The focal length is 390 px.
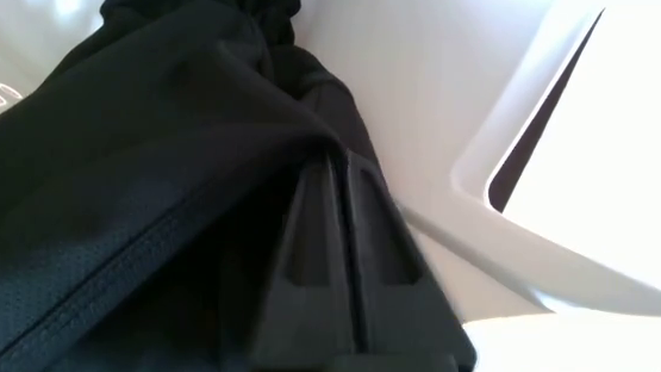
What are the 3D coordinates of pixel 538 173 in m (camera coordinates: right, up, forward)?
(0.241, 0.014, 0.463)

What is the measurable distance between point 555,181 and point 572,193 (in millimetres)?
23

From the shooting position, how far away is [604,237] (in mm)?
389

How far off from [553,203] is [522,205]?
0.04 meters

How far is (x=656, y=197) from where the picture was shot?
36.0 cm

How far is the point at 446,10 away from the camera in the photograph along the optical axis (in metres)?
0.26

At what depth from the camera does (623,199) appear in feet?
1.26

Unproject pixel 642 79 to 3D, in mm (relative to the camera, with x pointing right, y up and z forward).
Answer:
(306, 105, 395)

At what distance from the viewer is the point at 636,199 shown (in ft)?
1.23

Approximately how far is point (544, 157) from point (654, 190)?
0.11 m

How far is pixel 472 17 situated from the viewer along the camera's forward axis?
0.25m

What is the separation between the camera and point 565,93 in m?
0.46

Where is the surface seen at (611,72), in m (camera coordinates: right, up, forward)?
(0.296, 0.120, 0.422)

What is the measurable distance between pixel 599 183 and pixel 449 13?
0.26m

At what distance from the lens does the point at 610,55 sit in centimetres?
42.8

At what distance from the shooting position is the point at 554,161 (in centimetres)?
45.2

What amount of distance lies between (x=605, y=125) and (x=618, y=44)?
90mm
